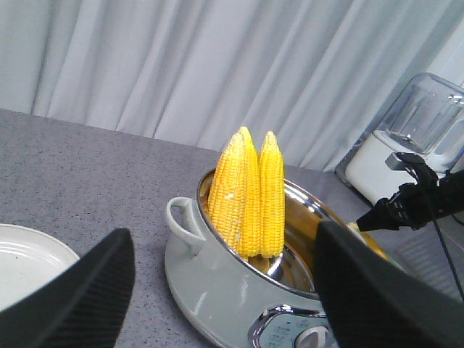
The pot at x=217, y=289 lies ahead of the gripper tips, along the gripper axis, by 0.201 metres.
